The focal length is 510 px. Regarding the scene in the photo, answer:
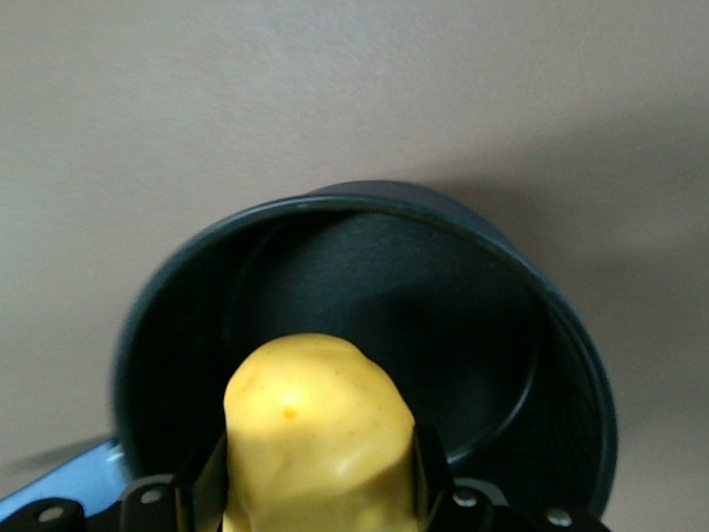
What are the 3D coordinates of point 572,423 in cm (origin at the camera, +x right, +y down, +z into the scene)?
(8.3, 6.0, 19.2)

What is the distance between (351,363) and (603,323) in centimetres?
13.6

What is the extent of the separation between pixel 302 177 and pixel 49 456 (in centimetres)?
22.9

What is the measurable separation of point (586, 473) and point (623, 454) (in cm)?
9.2

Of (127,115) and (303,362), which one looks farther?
(127,115)

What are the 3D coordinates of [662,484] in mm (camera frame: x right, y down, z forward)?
(150, 107, 244)

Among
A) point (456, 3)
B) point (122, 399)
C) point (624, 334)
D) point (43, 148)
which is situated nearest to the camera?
point (122, 399)

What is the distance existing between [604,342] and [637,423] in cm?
4.5

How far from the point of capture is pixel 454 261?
0.225 meters

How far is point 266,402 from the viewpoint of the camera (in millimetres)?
144

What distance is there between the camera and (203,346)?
0.734ft

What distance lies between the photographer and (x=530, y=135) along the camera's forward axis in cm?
21.2

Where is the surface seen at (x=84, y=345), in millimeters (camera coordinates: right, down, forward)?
(-147, 43, 275)

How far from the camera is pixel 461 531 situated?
102mm

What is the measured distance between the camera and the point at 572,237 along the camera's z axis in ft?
0.723

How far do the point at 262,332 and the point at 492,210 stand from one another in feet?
0.396

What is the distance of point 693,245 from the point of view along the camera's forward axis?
0.213 metres

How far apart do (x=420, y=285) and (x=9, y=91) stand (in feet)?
0.712

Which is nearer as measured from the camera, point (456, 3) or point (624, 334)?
point (456, 3)

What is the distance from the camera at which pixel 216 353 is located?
0.763 ft

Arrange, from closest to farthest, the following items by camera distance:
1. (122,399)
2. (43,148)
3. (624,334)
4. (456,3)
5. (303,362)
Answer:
(303,362)
(122,399)
(456,3)
(624,334)
(43,148)

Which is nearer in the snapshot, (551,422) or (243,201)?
(551,422)

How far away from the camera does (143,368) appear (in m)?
0.185
